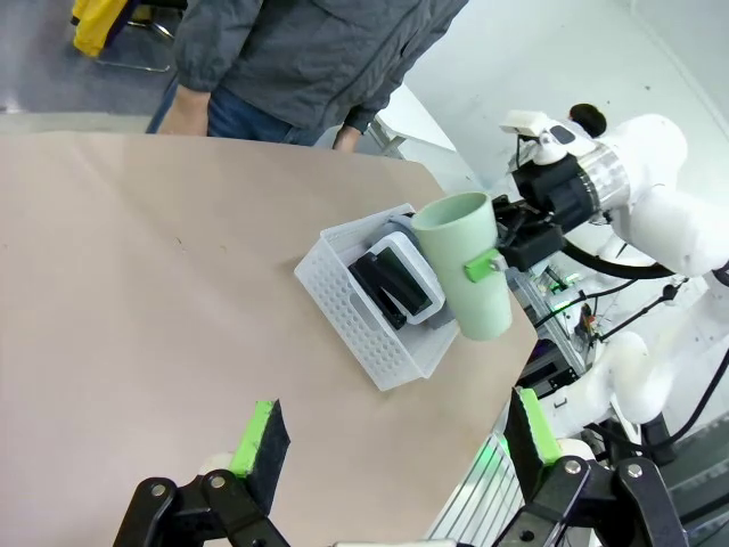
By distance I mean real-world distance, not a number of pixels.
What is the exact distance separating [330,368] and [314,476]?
0.444 feet

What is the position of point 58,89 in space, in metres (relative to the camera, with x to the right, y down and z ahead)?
(-1.325, -0.824, 1.299)

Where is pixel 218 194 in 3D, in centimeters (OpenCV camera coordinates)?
(-18.7, -10.9, 49.8)

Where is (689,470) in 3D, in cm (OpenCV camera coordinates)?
(201.8, 118.1, 178.1)

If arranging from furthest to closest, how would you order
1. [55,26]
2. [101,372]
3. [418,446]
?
[55,26] > [418,446] > [101,372]

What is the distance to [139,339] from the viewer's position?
328 millimetres

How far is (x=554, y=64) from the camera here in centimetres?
302.5

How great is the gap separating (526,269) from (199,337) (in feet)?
1.07

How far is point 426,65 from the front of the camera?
2906mm

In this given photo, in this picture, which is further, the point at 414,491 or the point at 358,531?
the point at 414,491

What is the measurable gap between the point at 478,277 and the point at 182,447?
1.066 feet

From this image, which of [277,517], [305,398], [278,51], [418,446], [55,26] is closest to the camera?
[277,517]

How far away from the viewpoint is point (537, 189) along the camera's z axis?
0.40 m

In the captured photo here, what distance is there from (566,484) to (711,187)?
3763 millimetres

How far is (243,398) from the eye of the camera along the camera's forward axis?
0.37 meters

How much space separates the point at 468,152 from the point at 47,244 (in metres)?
3.68

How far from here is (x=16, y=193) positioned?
0.955ft

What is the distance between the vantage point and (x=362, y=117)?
0.88m

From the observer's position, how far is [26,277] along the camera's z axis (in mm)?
269

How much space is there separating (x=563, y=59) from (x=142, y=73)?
10.701ft

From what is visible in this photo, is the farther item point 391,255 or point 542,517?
point 391,255

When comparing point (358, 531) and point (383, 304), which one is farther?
point (383, 304)

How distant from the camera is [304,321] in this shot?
0.49 metres
